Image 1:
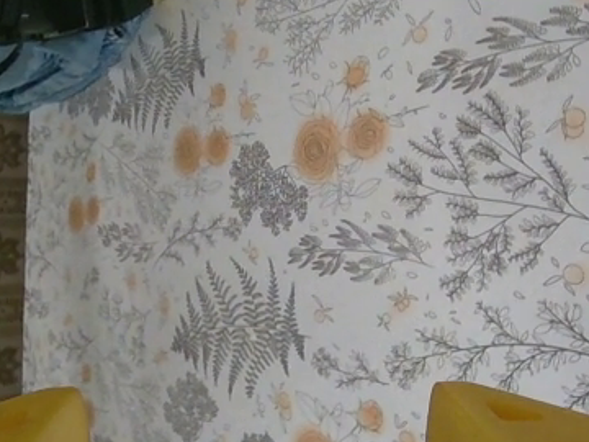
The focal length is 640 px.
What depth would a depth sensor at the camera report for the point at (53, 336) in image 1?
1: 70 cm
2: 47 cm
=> 1: 70 cm
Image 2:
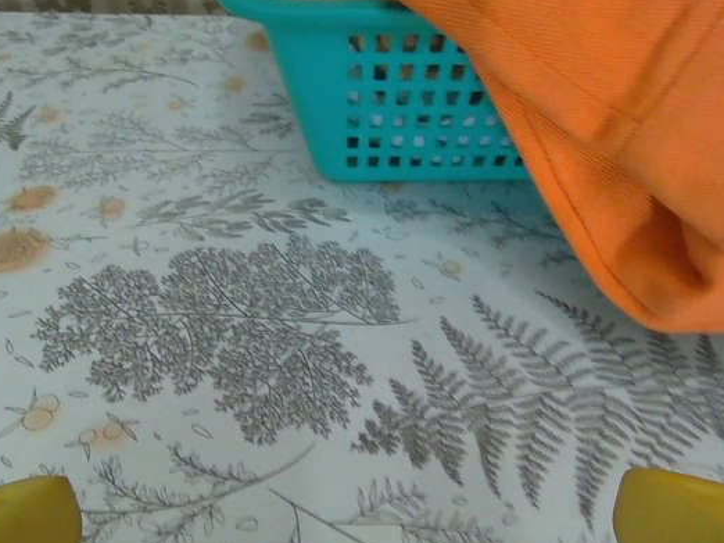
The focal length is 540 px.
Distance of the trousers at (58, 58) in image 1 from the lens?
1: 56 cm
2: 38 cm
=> 1: 56 cm
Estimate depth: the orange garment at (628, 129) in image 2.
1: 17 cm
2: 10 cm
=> 1: 17 cm
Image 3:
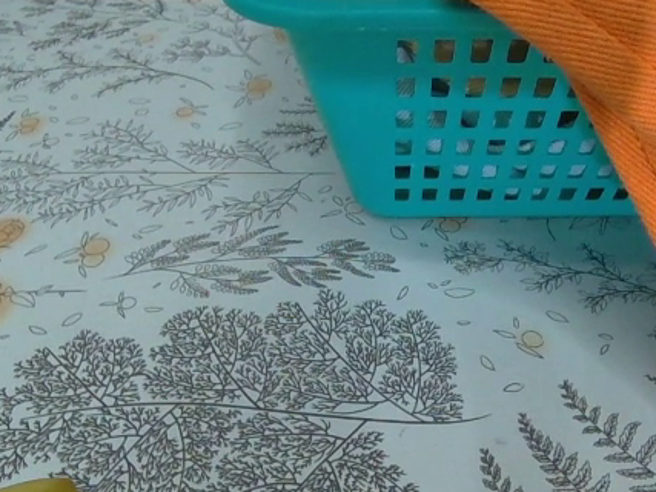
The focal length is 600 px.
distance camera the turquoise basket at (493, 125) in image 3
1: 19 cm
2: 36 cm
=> 1: 19 cm
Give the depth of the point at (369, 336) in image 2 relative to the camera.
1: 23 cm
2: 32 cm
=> 1: 23 cm
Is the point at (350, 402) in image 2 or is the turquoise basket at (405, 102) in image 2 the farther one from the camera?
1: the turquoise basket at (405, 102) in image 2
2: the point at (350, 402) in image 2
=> 1: the turquoise basket at (405, 102) in image 2
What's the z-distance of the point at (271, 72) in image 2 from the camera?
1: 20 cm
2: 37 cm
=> 2: 37 cm
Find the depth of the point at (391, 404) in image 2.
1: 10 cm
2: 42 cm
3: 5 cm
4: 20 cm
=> 4: 20 cm
